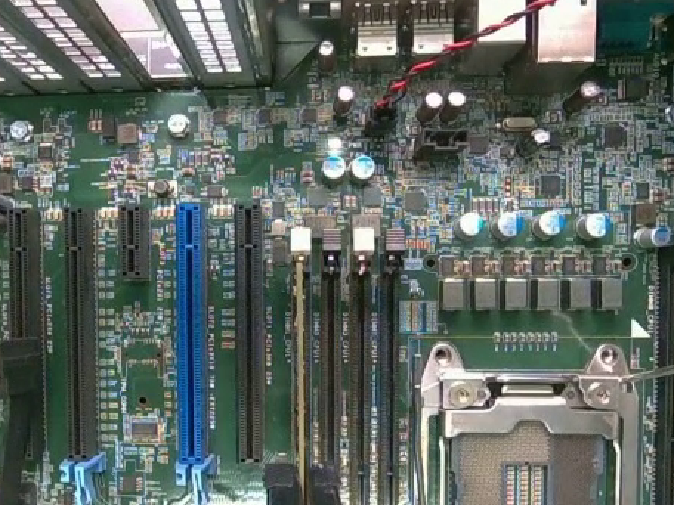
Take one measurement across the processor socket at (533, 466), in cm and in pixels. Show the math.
Actual size ≈ 7.4 cm
Edge pixels: (422, 465), (638, 467)
Apparent size = √((638 − 422)² + (467 − 465)²) = 216 px
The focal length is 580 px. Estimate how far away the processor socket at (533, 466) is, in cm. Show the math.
Depth = focal length × actual size / apparent size = 580 × 7.4 / 216 = 19.9 cm
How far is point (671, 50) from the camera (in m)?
0.195
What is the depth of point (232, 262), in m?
0.210
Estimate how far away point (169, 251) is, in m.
0.212
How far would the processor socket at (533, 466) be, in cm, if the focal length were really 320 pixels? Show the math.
Depth = focal length × actual size / apparent size = 320 × 7.4 / 216 = 11.0 cm
